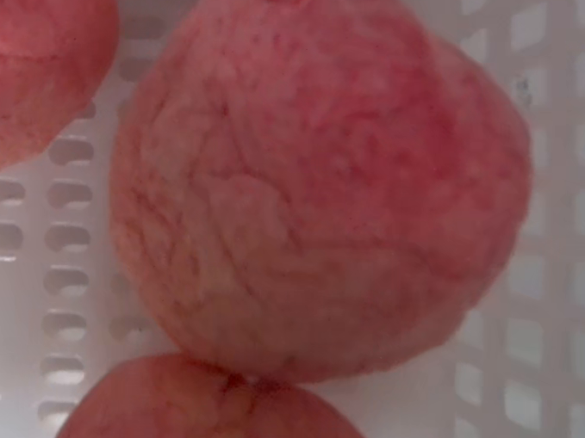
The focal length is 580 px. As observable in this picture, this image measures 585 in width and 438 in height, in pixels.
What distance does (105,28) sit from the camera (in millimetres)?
95

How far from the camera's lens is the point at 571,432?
105mm

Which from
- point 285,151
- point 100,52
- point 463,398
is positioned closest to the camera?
point 285,151

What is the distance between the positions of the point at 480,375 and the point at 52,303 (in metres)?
0.09

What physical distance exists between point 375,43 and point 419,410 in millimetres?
85

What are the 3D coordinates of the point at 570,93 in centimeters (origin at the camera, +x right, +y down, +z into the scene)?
(4.4, -1.9, 10.5)

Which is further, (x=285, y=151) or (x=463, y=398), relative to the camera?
(x=463, y=398)

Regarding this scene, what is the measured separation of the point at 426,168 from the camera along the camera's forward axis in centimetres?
7.1

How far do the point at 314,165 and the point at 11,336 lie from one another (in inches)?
3.64

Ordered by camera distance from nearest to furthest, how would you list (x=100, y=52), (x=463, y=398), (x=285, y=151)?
(x=285, y=151)
(x=100, y=52)
(x=463, y=398)

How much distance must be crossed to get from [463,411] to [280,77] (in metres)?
0.08

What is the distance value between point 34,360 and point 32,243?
25mm

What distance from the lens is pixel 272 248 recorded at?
0.07 meters

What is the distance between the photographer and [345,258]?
0.07 m

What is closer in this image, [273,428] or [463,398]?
[273,428]

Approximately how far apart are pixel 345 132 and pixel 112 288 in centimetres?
8.0

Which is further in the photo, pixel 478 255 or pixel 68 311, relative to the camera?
pixel 68 311

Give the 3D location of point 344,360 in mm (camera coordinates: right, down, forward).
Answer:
(6, 18, 84)

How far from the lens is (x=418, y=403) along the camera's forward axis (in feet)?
0.43

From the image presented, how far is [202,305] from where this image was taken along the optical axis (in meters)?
0.08

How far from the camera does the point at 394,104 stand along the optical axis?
7.0 centimetres

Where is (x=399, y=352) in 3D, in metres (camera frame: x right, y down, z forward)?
(0.014, 0.017, 0.085)

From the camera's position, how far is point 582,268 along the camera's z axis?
0.10 m
